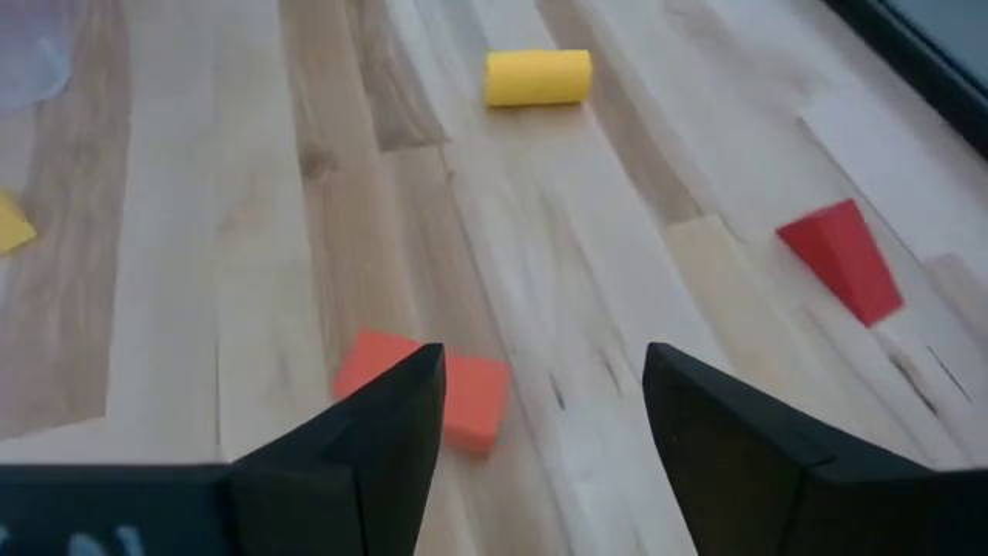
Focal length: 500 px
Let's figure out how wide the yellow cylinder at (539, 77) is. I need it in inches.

1.2 in

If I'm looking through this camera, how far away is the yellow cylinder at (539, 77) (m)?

0.287 m

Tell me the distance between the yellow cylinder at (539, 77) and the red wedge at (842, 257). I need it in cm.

18.5 cm

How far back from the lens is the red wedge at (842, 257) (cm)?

24.5 cm

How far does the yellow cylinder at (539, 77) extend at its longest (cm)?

6.2 cm

